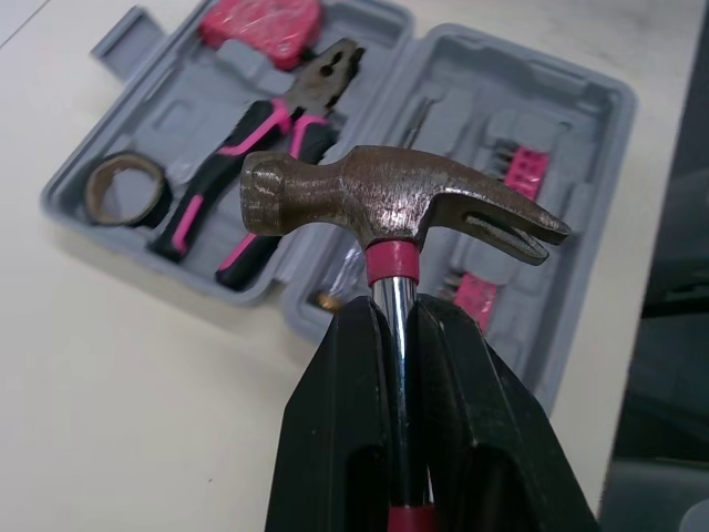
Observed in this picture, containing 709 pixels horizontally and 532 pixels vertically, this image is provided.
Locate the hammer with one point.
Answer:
(377, 205)

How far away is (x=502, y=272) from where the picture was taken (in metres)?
0.195

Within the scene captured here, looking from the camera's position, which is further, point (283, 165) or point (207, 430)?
point (207, 430)

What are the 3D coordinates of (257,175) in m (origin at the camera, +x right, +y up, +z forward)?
(-0.023, 0.022, 0.104)

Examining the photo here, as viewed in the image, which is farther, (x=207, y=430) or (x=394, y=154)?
(x=207, y=430)

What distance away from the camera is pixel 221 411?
0.185 m

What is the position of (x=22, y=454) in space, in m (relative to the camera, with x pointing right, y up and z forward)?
(-0.137, -0.077, 0.178)

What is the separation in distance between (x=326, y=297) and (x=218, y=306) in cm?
5.1

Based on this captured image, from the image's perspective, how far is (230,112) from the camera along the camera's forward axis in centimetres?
23.0

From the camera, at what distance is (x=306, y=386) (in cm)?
7.0

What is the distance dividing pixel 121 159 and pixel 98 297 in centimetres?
7.0

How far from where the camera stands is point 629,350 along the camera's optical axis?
0.667 feet

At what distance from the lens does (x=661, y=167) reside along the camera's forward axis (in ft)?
0.789

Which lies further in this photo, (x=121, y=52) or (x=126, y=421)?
(x=121, y=52)

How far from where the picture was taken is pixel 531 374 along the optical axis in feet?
0.616

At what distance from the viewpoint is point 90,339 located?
0.638 feet

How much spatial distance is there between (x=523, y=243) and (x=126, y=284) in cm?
17.9

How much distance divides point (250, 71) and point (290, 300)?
0.449 feet
